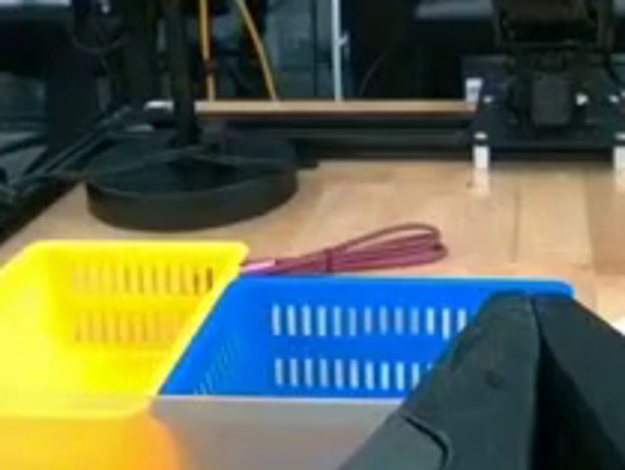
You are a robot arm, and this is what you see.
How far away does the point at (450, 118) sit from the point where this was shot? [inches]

31.7 in

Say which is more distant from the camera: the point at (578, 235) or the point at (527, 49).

the point at (527, 49)

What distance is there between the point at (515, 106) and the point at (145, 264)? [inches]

14.6 in

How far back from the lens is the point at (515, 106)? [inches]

29.5 in

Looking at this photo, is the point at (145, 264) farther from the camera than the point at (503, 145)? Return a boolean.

false

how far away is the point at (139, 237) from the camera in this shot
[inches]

25.9 in

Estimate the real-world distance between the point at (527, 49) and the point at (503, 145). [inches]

3.0 in

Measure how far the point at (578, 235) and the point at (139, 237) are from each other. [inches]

11.3 in

